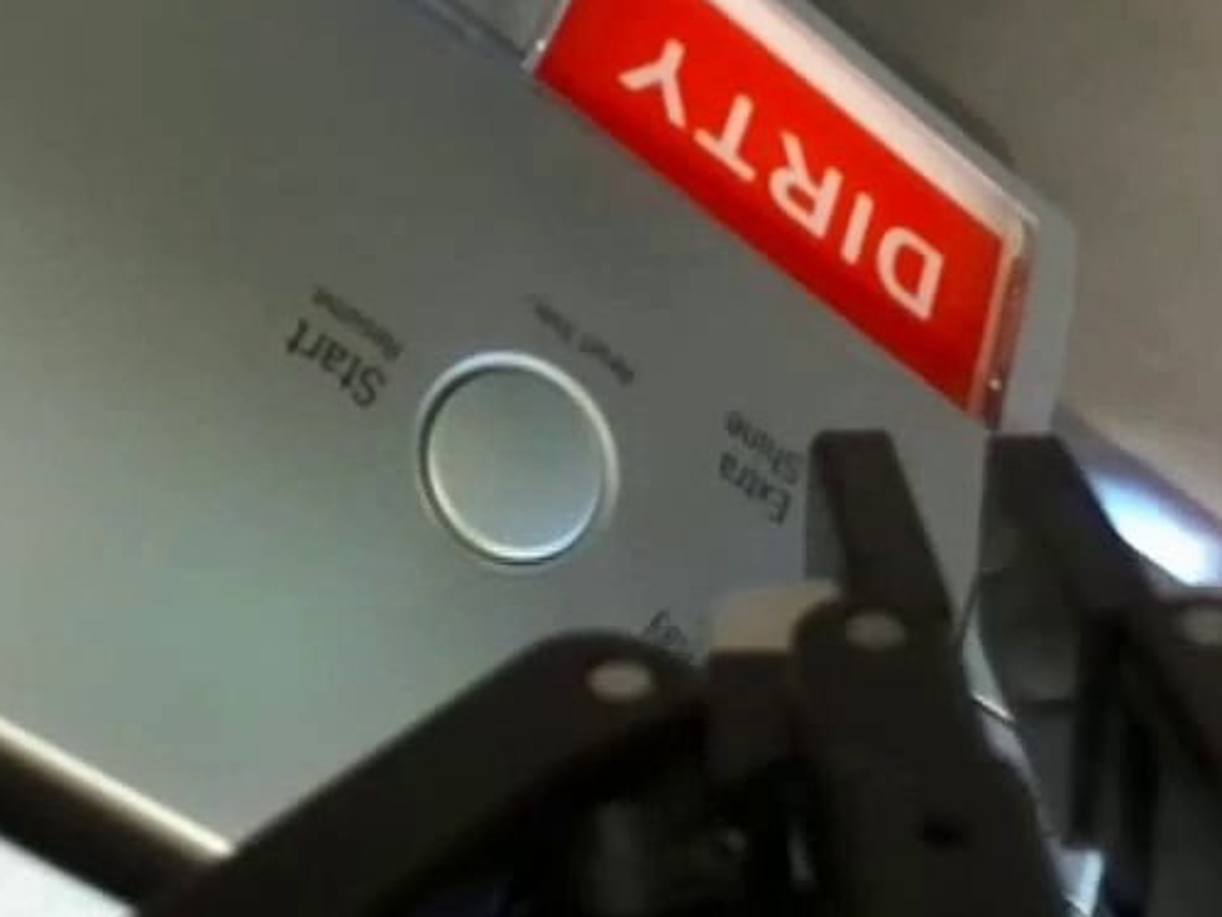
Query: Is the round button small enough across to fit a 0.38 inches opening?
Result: No.
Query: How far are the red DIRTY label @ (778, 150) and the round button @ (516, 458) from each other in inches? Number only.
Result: 2.8
